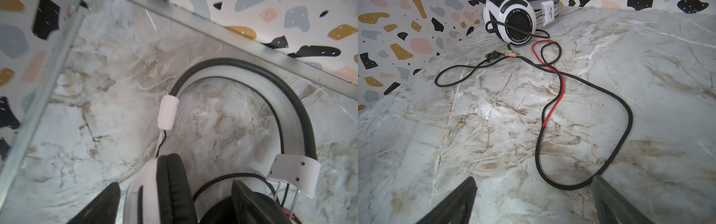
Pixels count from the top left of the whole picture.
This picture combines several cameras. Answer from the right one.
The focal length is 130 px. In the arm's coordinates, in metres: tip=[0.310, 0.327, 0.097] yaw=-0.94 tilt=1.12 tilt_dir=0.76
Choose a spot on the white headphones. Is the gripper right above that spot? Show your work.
White headphones: pixel (515, 23)
Where the gripper would land: (548, 193)
Error right in the image ~ -0.044 m
Error up in the image ~ 0.313 m
Image right, in the arm's axes = (cos(yaw), sin(yaw)) = (cos(-0.94), sin(-0.94)) = (0.590, -0.808)
Image up, in the arm's axes = (-sin(yaw), cos(yaw)) = (0.808, 0.590)
Move = error right * image right + error up * image up = -0.044 * (0.590, -0.808) + 0.313 * (0.808, 0.590) = (0.227, 0.220) m
New position = tip + move = (0.310, 0.327) + (0.227, 0.220) = (0.537, 0.547) m
Distance to move = sqrt(0.227**2 + 0.220**2) = 0.316 m
Lined up (within 0.02 m)? 0.316 >= 0.02, so no
